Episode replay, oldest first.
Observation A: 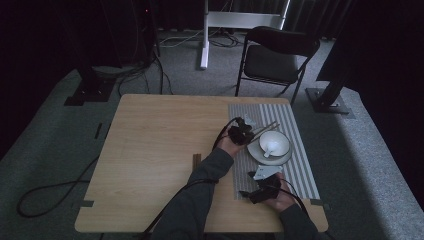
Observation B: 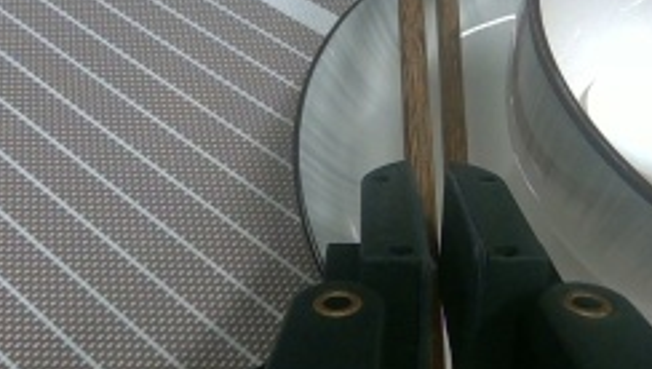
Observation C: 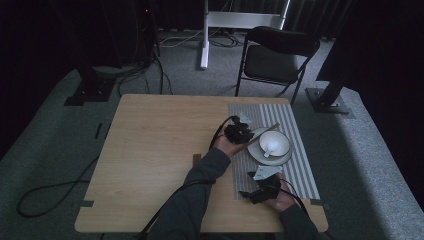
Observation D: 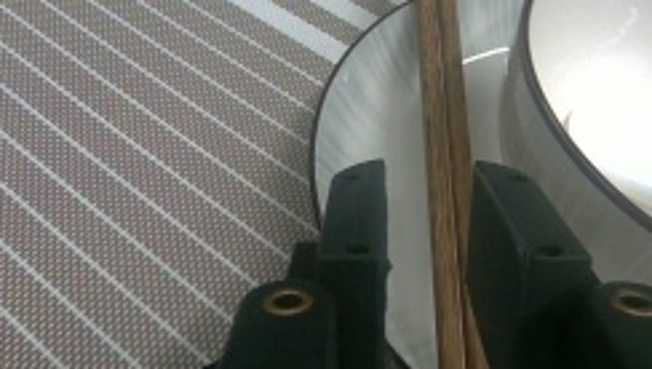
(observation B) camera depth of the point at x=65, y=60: 0.208 m
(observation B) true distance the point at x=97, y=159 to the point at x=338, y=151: 0.078 m
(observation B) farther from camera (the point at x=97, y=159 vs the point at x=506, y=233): The point at x=97, y=159
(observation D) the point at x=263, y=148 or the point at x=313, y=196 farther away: The point at x=263, y=148
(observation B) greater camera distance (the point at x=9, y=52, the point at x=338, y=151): The point at x=9, y=52
